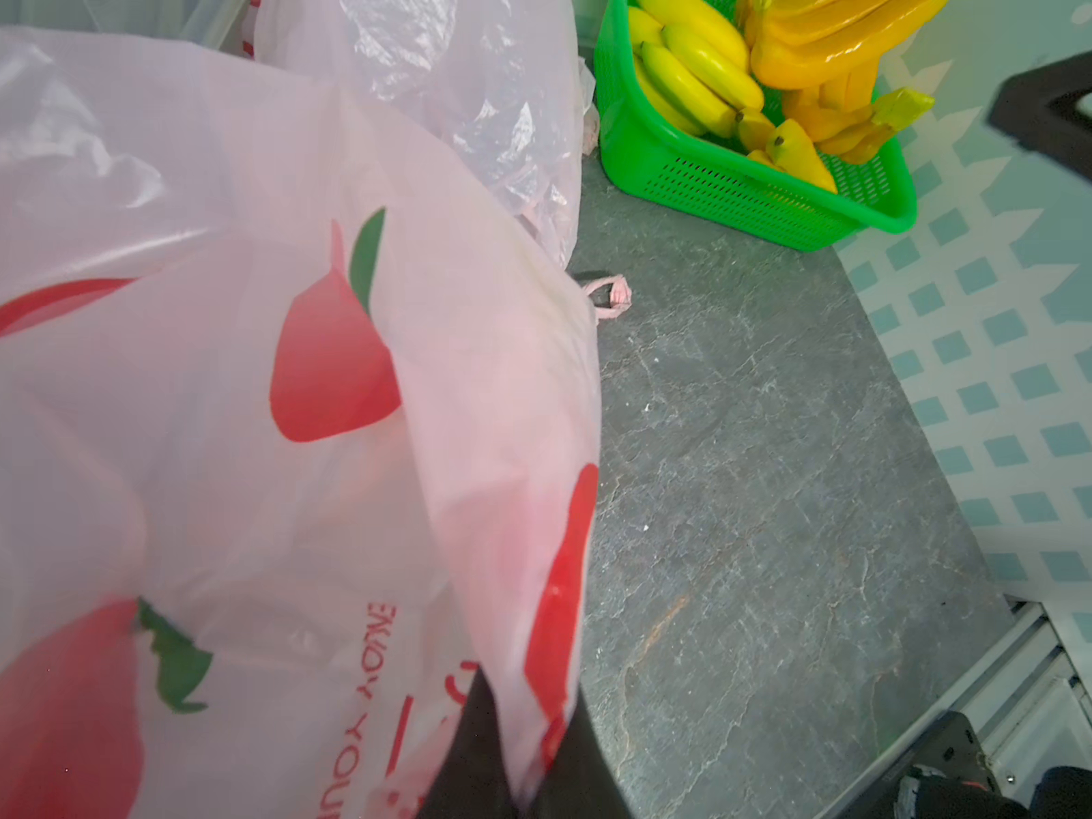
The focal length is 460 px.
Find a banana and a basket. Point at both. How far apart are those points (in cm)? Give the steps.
Banana: at (676, 80), depth ~ 45.6 cm
Basket: at (662, 166), depth ~ 41.9 cm
Offset across the image ~ 10.0 cm
Depth offset = 45.6 - 41.9 = 3.7 cm
Distance = sqrt(offset across the image**2 + depth offset**2) = sqrt(10.0**2 + 3.7**2) = 10.7 cm
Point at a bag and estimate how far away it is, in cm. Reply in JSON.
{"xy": [476, 63], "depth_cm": 19.4}
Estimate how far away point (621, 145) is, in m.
0.42
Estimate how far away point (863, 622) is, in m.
0.41
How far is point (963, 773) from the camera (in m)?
0.38
